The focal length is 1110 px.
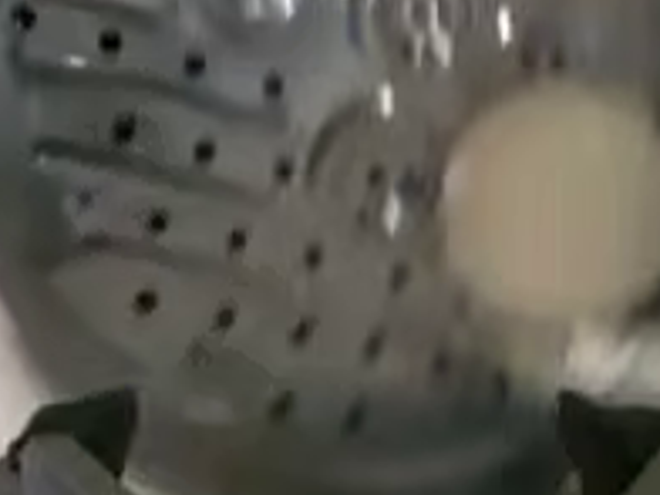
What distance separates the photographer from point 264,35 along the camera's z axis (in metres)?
0.319

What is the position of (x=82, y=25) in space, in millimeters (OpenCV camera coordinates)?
(-69, -62, 302)

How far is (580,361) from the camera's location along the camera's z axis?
34.4 centimetres

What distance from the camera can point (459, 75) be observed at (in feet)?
1.105

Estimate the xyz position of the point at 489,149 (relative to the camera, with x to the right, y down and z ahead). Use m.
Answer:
(0.047, -0.029, 0.327)

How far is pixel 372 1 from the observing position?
12.83 inches

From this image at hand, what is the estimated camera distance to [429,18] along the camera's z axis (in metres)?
0.331

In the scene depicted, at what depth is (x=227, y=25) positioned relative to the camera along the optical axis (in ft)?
1.035

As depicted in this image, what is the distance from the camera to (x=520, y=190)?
1.060 ft

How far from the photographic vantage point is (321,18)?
323 millimetres

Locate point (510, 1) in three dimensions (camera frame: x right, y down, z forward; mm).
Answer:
(55, -76, 337)

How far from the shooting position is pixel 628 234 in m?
0.324
